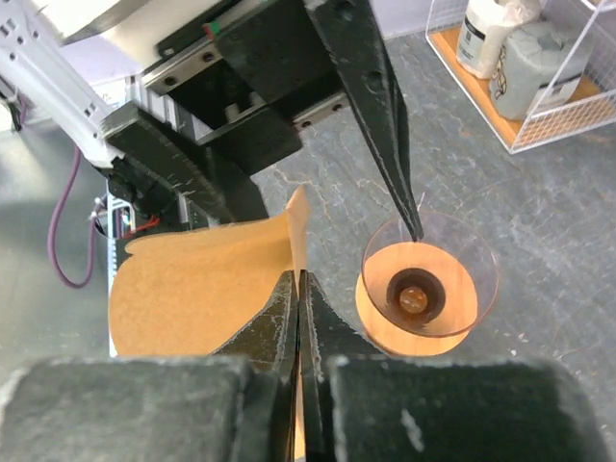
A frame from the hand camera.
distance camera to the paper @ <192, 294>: 0.151m
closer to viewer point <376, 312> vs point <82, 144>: Point <376, 312>
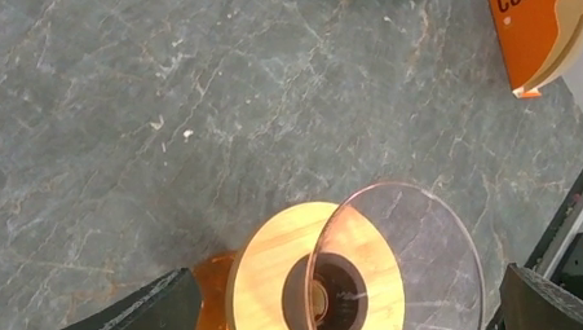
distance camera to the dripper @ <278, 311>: 0.313m
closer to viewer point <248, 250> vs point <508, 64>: Point <248, 250>
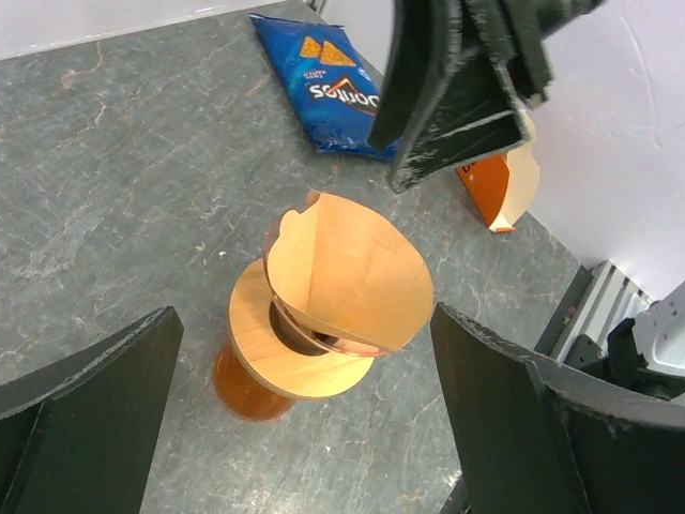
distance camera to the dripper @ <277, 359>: 0.323m
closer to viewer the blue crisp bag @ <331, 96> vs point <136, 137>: Point <136, 137>
